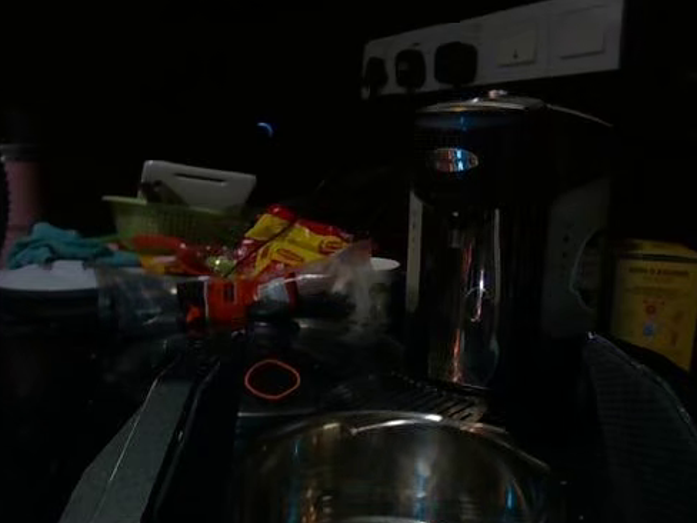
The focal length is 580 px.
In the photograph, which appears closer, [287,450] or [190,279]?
[287,450]

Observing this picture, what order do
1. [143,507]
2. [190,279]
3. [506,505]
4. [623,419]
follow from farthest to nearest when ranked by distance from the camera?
[190,279] → [506,505] → [623,419] → [143,507]

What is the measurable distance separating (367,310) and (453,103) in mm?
326

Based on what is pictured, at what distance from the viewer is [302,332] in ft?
1.972

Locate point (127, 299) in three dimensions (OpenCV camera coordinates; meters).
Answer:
(-0.240, 0.041, 0.636)

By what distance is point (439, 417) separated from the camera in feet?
1.004

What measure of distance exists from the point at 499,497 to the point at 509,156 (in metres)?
0.207

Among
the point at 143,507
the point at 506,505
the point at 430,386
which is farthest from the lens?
the point at 430,386

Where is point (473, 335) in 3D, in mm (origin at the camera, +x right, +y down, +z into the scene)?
(92, 54, 423)

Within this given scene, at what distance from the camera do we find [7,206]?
0.557 meters

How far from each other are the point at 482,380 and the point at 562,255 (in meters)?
0.109

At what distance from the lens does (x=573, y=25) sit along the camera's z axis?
0.574m

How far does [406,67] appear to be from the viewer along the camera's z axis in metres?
0.756

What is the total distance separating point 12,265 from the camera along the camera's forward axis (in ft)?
2.852

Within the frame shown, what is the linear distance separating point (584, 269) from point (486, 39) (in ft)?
1.149

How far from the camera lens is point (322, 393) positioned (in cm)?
47.8

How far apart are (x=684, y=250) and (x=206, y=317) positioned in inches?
17.98

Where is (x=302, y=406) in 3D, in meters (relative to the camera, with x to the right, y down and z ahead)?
(-0.037, 0.115, 0.460)

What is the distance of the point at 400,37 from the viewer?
0.758 meters

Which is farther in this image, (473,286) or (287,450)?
(473,286)

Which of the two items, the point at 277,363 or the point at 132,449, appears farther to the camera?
the point at 277,363

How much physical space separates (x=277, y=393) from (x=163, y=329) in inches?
8.04

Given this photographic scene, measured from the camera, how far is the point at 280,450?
0.938 feet
